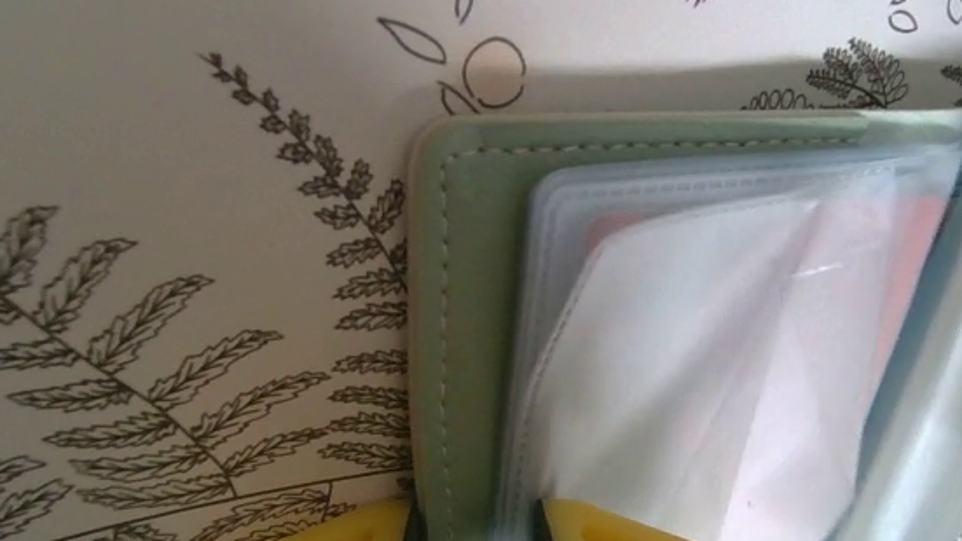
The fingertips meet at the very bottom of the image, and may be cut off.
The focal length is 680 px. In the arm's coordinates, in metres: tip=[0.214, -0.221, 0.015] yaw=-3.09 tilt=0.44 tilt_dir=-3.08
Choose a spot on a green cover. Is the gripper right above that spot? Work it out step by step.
Green cover: pixel (456, 386)
Where the gripper would land: (473, 522)
Gap right in the image ≈ -0.002 m
Gap up in the image ≈ 0.023 m
Image right, in the arm's axes = (cos(yaw), sin(yaw)) = (cos(-3.09), sin(-3.09)) = (-0.999, -0.052)
Image up, in the arm's axes = (-sin(yaw), cos(yaw)) = (0.052, -0.999)
Move = gap right × image right + gap up × image up = -0.002 × (-0.999, -0.052) + 0.023 × (0.052, -0.999) = (0.003, -0.023) m
New position = tip + move = (0.214, -0.221) + (0.003, -0.023) = (0.217, -0.244) m
Distance to move = √(0.003² + (-0.023)²) = 0.023 m
Lined up (within 0.02 m)? 0.023 ≥ 0.02, so no
